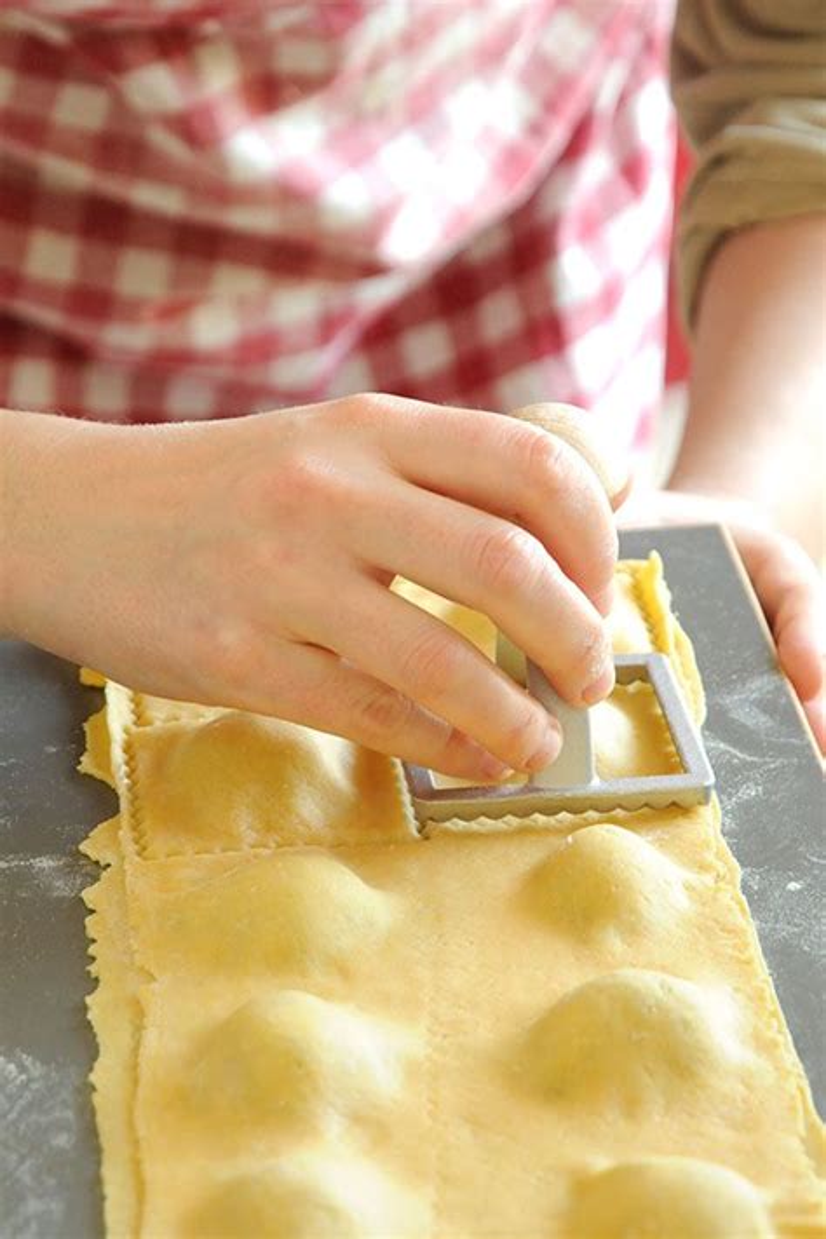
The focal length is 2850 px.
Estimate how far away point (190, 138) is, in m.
0.79
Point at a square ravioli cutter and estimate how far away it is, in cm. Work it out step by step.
Pixel: (577, 757)
Opposite edges: (410, 795), (696, 729)
Apparent size = sqrt((696 - 410)**2 + (795 - 729)**2) = 294 px
Real size ~ 6.5 cm
Distance = focal length * real size / apparent size = 2850 * 6.5 / 294 = 63.0 cm
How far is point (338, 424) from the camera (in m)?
0.62
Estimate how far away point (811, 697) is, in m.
0.69
